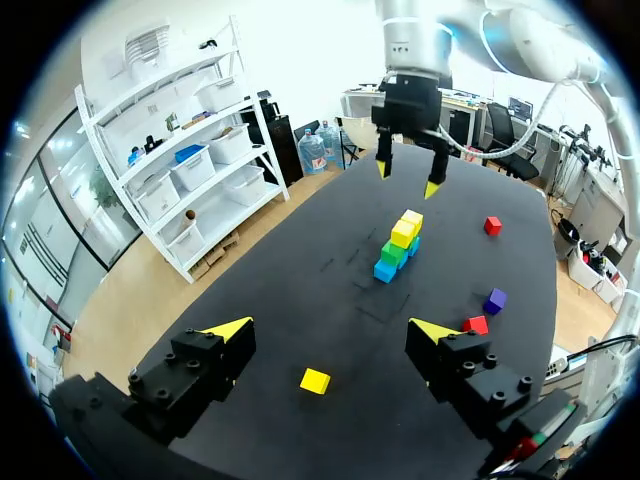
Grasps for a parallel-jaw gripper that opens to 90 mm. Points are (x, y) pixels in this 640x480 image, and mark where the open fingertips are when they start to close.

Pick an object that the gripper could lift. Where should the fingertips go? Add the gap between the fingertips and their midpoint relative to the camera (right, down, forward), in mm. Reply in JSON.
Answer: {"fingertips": [[300, 376], [334, 387]], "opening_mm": 52, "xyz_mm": [-18, 198, 256]}

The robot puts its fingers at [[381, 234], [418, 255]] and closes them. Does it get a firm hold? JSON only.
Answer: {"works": true}

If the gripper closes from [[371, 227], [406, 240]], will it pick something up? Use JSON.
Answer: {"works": false, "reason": "finger_hits_object"}

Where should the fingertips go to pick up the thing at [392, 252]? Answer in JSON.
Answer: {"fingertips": [[386, 232], [420, 249]]}

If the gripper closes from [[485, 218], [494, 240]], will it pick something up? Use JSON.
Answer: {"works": true}

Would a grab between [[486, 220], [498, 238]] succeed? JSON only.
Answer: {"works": true}

